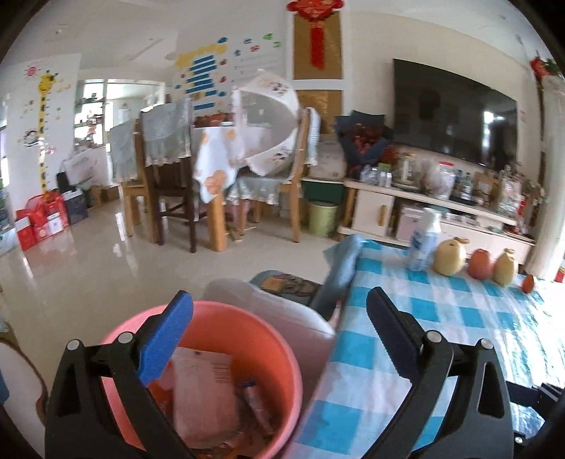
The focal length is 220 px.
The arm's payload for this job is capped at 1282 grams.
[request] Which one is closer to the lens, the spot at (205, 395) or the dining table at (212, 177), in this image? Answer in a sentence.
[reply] Between the spot at (205, 395) and the dining table at (212, 177), the lens is nearest to the spot at (205, 395).
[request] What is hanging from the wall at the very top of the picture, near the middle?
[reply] A red hanging decoration with a tassel
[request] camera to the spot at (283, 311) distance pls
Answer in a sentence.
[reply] The spot at (283, 311) appears at a camera distance of 287 mm.
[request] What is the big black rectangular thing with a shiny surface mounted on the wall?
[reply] A television
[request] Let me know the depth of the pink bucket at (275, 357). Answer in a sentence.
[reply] The photo places the pink bucket at (275, 357) at a depth of 196 mm.
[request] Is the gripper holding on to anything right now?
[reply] No, nothing is visibly held between the black gripper fingers.
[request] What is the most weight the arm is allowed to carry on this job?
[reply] 1282 grams
